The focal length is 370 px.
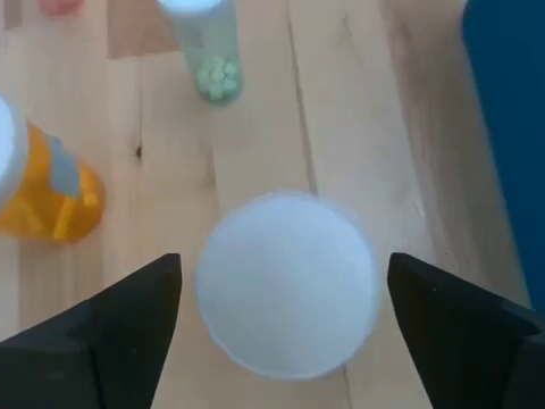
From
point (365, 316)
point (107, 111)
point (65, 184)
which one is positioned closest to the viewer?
point (365, 316)

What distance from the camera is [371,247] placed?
15.7 cm

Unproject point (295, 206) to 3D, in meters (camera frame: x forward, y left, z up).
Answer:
(0.093, -0.006, 0.000)

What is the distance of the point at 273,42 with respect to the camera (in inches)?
6.92

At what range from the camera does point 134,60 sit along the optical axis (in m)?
0.173

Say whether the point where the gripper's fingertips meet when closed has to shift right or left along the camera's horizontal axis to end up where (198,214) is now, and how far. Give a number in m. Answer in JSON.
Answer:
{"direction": "left", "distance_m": 0.036}

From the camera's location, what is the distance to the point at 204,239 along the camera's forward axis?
157 millimetres

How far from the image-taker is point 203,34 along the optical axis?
0.398ft

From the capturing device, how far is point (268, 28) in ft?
0.582

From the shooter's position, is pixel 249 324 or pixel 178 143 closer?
pixel 249 324

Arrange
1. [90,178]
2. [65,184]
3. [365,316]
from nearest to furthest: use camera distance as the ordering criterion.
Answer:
[365,316]
[65,184]
[90,178]

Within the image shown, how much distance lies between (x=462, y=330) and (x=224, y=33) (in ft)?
0.369

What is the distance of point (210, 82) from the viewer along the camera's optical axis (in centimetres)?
15.5

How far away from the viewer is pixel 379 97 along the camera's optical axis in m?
0.171

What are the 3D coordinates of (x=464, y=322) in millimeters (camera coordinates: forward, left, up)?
(75, -38, -24)

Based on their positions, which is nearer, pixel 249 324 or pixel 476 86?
pixel 249 324

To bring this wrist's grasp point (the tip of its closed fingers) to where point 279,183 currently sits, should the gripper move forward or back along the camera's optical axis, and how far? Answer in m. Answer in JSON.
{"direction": "forward", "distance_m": 0.052}

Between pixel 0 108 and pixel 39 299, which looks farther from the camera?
pixel 39 299

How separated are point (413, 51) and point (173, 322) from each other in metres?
0.160

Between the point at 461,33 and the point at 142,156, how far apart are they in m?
0.160

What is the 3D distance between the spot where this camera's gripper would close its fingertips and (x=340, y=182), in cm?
6.5

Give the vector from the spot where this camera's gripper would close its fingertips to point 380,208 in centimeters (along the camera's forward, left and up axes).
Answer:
(5.1, -4.2, 1.7)

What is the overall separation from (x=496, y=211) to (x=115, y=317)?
157 millimetres

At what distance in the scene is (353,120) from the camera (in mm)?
168

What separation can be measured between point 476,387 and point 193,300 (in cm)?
10.7

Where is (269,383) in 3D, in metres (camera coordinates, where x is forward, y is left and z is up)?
(0.146, 0.001, -0.071)

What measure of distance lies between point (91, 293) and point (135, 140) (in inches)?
2.78
